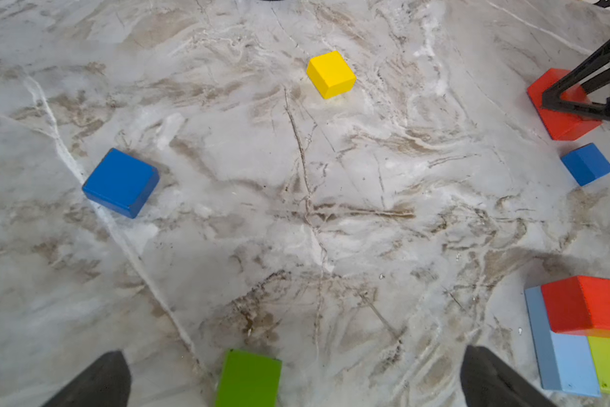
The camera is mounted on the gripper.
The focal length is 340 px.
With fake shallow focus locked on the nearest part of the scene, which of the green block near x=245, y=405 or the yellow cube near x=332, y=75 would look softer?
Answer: the yellow cube
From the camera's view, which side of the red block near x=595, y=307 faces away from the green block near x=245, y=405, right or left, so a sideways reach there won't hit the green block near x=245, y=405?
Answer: right
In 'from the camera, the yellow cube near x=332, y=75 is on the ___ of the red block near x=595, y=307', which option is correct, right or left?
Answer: left
